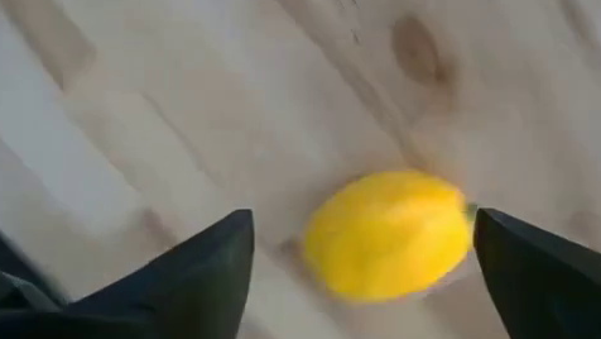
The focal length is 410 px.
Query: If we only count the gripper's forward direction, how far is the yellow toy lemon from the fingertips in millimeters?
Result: That'd be 35 mm.
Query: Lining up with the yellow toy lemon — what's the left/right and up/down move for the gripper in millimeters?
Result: The offset is 10 mm right and 23 mm down.
